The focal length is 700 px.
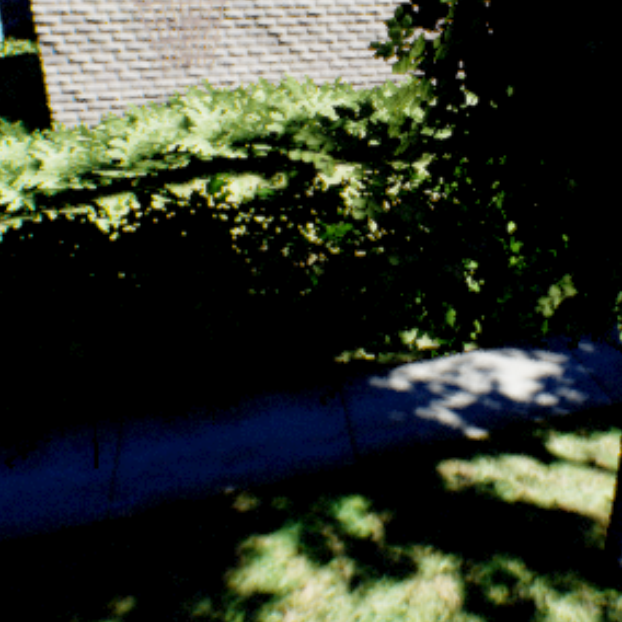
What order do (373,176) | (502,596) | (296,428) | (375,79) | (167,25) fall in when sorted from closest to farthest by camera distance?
(373,176), (502,596), (296,428), (167,25), (375,79)

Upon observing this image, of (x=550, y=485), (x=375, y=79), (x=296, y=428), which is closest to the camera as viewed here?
(x=550, y=485)

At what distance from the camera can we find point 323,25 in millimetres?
8718

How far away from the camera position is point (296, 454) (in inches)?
236

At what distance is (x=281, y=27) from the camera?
869 cm

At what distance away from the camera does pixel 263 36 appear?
8721mm

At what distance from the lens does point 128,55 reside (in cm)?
870

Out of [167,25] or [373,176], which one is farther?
[167,25]

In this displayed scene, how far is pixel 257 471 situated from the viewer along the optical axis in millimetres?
5889

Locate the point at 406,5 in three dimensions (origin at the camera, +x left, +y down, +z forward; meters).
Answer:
(-0.36, -1.20, 2.58)

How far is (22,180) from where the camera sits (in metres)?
8.65

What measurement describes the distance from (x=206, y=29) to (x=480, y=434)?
231 inches

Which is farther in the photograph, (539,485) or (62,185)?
(62,185)

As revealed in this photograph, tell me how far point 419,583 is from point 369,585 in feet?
1.03

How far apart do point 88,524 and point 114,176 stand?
4.20m

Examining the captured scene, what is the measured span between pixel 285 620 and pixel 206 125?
18.1 ft

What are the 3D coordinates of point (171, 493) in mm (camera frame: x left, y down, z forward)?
(922, 1237, 5825)

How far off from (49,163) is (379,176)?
7.43 metres

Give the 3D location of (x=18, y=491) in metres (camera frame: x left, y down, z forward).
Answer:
(2.01, 1.20, 6.07)

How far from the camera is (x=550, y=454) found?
5.58 metres

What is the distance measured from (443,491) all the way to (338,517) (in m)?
0.77

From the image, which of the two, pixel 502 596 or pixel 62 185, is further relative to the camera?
pixel 62 185

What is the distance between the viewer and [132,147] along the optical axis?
8506 millimetres
